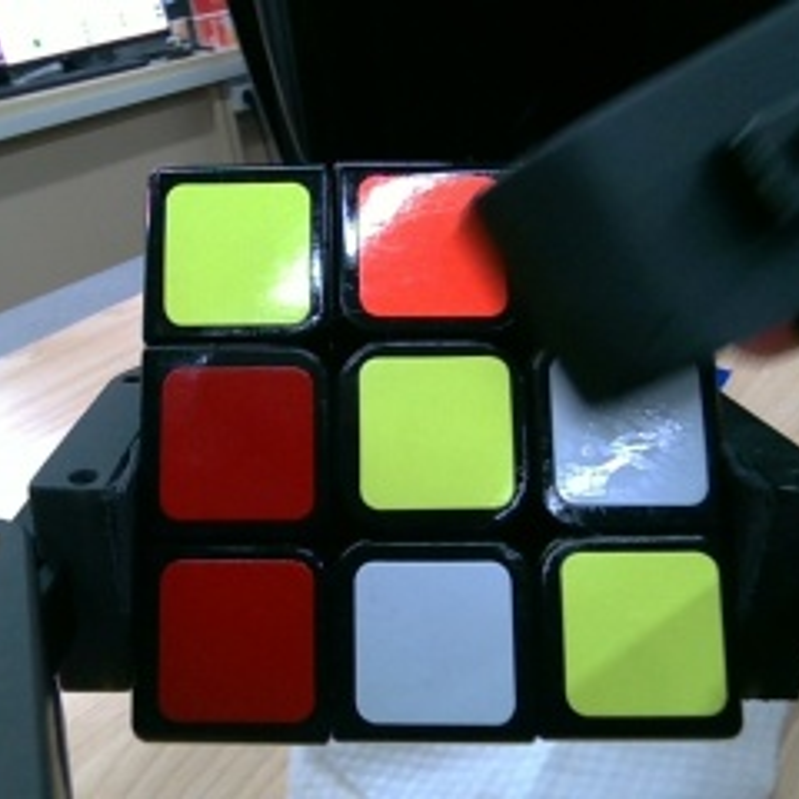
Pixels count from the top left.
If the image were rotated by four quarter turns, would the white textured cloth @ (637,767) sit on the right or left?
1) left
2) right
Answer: 2
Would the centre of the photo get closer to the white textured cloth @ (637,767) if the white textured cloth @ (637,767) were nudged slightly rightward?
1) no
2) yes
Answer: 1
